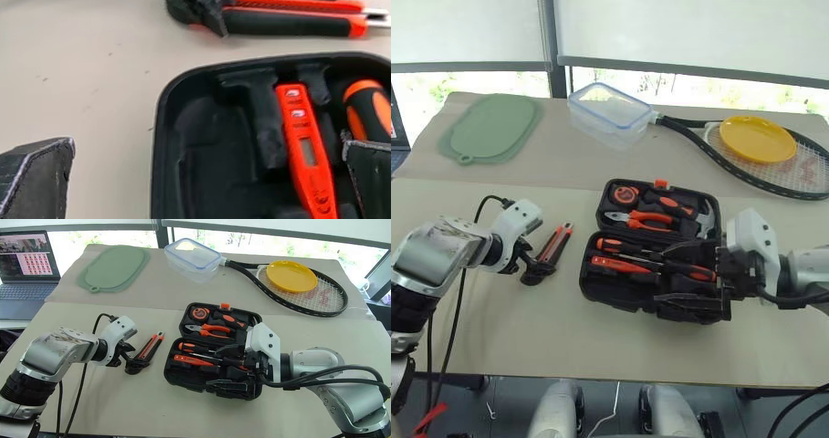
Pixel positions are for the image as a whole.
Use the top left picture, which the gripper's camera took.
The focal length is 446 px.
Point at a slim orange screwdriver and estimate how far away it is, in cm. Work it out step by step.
Location: (308, 167)
Edges: (293, 182), (331, 173)
Size in pixels = √((331 − 293)² + (182 − 173)²) = 39 px
True size ≈ 1.9 cm
Depth = focal length × true size ÷ size in pixels = 446 × 1.9 ÷ 39 = 21.7 cm
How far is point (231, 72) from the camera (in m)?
0.25
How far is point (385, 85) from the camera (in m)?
0.25
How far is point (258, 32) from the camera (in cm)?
30.1
